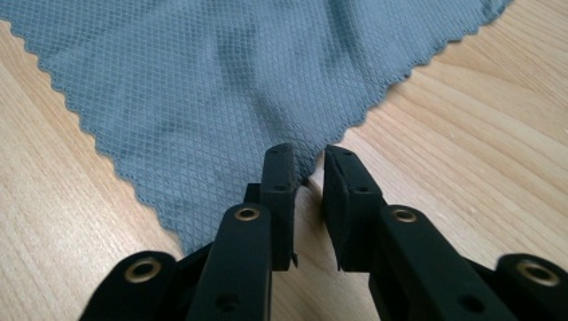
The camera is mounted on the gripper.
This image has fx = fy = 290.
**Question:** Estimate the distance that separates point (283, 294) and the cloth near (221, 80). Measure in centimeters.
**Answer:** 9.2 cm

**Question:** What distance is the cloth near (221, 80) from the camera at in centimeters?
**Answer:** 13.1 cm

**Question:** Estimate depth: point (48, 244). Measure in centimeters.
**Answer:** 9.9 cm

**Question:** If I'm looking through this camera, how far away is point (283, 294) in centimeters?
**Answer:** 9.7 cm

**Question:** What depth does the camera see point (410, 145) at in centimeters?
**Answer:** 12.4 cm

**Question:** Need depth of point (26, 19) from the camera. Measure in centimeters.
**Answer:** 14.0 cm

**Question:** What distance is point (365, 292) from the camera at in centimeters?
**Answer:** 9.9 cm

